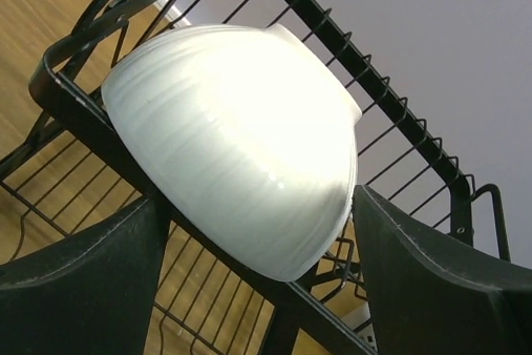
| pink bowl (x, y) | can't see any pink bowl |
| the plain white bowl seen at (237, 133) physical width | 9.3 centimeters |
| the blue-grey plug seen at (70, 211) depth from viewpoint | not in this picture |
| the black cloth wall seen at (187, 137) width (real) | black cloth wall not visible |
